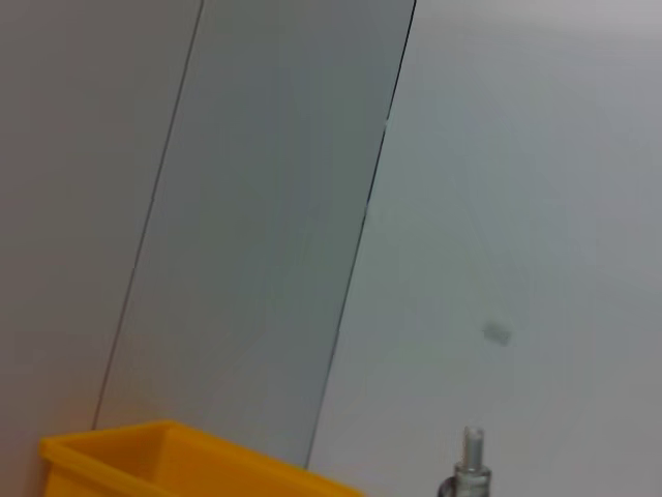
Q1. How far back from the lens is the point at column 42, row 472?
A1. 16.9 inches.

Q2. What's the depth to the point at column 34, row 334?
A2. 15.9 inches.

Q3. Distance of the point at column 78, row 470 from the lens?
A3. 15.9 inches.

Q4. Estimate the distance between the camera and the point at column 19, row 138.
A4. 14.5 inches.

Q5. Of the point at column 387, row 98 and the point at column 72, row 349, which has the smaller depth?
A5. The point at column 72, row 349.

